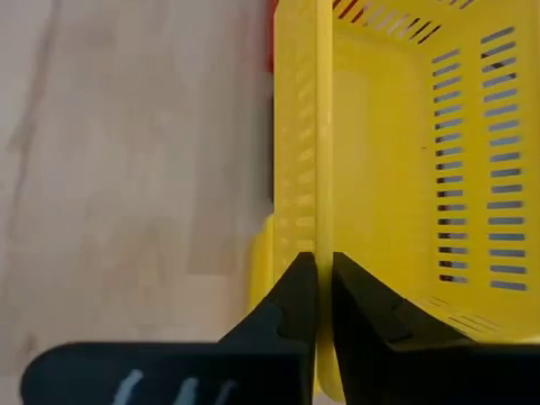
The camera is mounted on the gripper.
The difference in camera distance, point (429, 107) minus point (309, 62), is 4 inches.
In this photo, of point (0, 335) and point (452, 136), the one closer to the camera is point (452, 136).
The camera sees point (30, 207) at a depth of 11 inches.
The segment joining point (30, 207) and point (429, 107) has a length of 12 inches.
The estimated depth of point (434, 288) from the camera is 8 inches.
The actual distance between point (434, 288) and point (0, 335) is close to 12 inches.
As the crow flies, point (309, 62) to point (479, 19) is 5 inches.
